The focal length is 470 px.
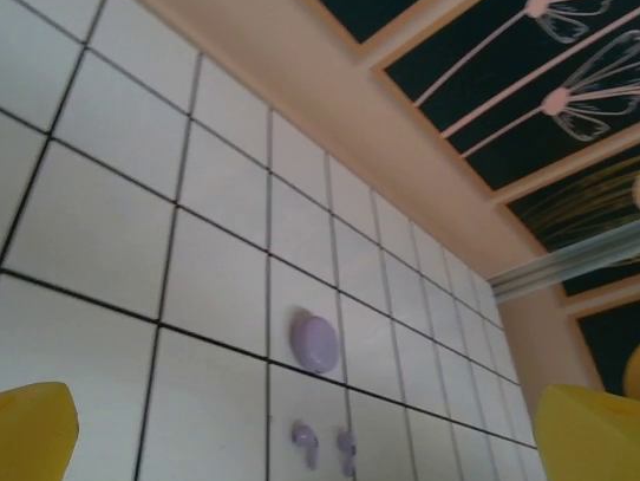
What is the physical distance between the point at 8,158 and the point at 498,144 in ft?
1.935

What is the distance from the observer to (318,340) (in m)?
0.398

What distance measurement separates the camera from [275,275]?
1.371 ft

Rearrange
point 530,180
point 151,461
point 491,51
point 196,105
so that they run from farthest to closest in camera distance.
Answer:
point 530,180, point 491,51, point 196,105, point 151,461

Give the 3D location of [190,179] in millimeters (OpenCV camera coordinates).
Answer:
(-108, -51, 383)

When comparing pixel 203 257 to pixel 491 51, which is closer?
pixel 203 257

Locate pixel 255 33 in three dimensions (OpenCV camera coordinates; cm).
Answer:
(-6.9, -22.2, 49.6)

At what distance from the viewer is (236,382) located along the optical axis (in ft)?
1.092

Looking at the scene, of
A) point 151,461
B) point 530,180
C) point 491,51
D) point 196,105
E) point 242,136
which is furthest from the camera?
point 530,180

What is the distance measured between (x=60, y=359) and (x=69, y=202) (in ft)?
0.326

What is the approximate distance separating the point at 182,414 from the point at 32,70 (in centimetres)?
24.9

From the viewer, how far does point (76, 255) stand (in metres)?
0.276

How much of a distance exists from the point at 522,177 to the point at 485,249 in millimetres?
196

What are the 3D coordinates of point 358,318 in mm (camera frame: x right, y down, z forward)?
(40, 82, 496)

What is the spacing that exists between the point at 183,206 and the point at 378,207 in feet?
1.145

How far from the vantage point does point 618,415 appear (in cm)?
7.8

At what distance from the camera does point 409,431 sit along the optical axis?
0.481 metres

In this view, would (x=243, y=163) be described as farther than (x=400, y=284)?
No

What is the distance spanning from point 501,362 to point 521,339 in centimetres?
15.4

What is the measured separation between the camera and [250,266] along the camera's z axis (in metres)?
0.397

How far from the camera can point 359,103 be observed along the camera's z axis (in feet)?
1.909

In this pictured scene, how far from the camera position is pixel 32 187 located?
0.890ft

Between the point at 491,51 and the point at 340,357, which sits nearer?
the point at 340,357
